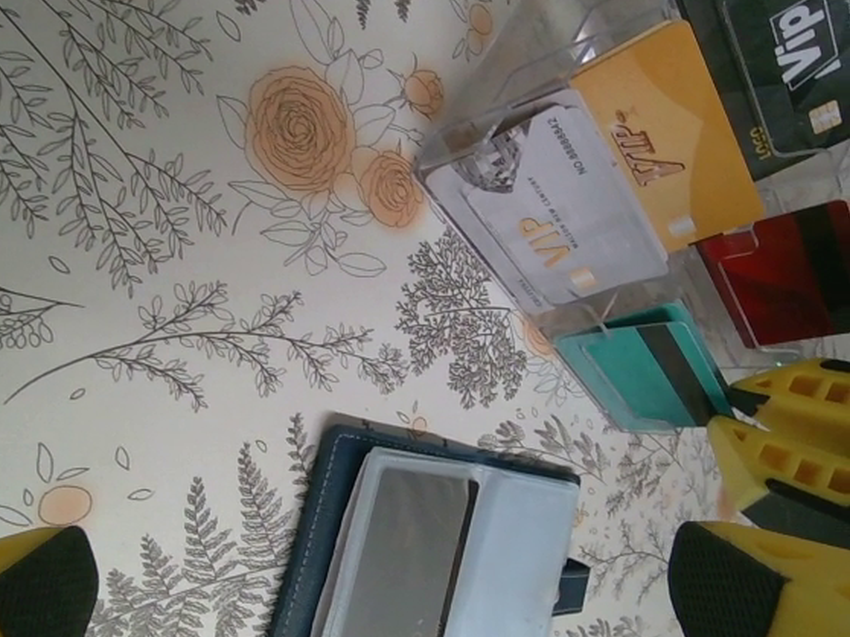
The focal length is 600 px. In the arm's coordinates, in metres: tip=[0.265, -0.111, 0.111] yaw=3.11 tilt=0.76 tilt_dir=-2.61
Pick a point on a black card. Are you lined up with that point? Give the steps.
Black card: at (791, 67)
Where the gripper would land if lowered vertically: (164, 436)
Gap right in the image ≈ 0.184 m
Gap up in the image ≈ 0.115 m
Image right, in the arm's axes = (cos(yaw), sin(yaw)) = (cos(3.11), sin(3.11)) = (-1.000, 0.032)
Image up, in the arm's axes = (-sin(yaw), cos(yaw)) = (-0.032, -1.000)
Move = gap right · image right + gap up · image up = 0.184 · (-1.000, 0.032) + 0.115 · (-0.032, -1.000) = (-0.188, -0.109) m
Goal = tip + move = (0.265, -0.111) + (-0.188, -0.109) = (0.077, -0.220) m
Length of the move = √((-0.188)² + (-0.109)²) = 0.217 m
Lined up (within 0.02 m)? 0.217 ≥ 0.02, so no
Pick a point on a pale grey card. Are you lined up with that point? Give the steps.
Pale grey card: at (555, 220)
Where the gripper would land if lowered vertically: (164, 436)
Gap right in the image ≈ 0.135 m
Gap up in the image ≈ 0.066 m
Image right, in the arm's axes = (cos(yaw), sin(yaw)) = (cos(3.11), sin(3.11)) = (-1.000, 0.032)
Image up, in the arm's axes = (-sin(yaw), cos(yaw)) = (-0.032, -1.000)
Move = gap right · image right + gap up · image up = 0.135 · (-1.000, 0.032) + 0.066 · (-0.032, -1.000) = (-0.137, -0.062) m
Goal = tip + move = (0.265, -0.111) + (-0.137, -0.062) = (0.128, -0.173) m
Length of the move = √((-0.137)² + (-0.062)²) = 0.150 m
Lined up (within 0.02 m)? 0.150 ≥ 0.02, so no
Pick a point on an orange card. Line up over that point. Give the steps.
Orange card: at (669, 136)
Where the gripper would land if lowered vertically: (164, 436)
Gap right in the image ≈ 0.146 m
Gap up in the image ≈ 0.091 m
Image right, in the arm's axes = (cos(yaw), sin(yaw)) = (cos(3.11), sin(3.11)) = (-1.000, 0.032)
Image up, in the arm's axes = (-sin(yaw), cos(yaw)) = (-0.032, -1.000)
Move = gap right · image right + gap up · image up = 0.146 · (-1.000, 0.032) + 0.091 · (-0.032, -1.000) = (-0.149, -0.086) m
Goal = tip + move = (0.265, -0.111) + (-0.149, -0.086) = (0.116, -0.197) m
Length of the move = √((-0.149)² + (-0.086)²) = 0.172 m
Already lined up (within 0.02 m)? 0.172 ≥ 0.02, so no
